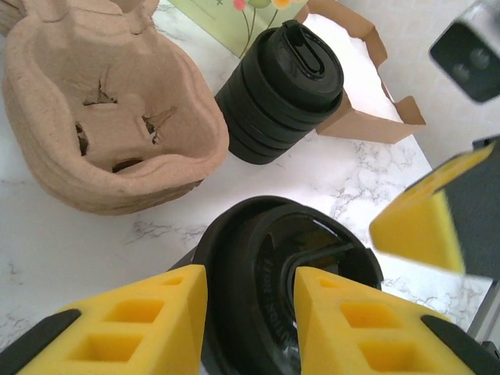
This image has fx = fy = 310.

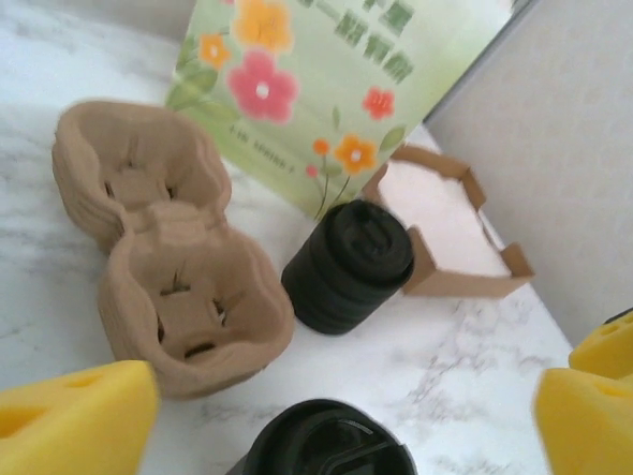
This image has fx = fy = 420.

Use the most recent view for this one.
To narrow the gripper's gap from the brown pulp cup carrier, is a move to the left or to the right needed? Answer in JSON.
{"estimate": "left"}
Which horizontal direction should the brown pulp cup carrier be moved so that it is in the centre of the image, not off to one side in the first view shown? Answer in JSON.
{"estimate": "right"}
